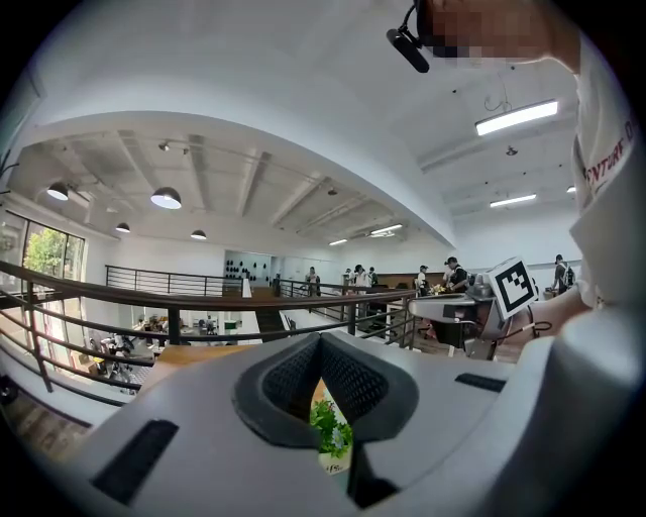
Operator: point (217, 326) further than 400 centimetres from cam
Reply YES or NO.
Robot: YES
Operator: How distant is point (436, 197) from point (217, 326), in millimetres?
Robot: They're about 8797 millimetres apart.
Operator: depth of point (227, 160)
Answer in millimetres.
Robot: Depth: 2940 millimetres.
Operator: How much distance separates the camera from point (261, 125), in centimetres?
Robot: I'd say 87.8 centimetres.
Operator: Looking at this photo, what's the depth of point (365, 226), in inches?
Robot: About 230.4 inches from the camera.
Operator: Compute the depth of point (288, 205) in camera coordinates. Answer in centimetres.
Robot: Maybe 496.7 centimetres.
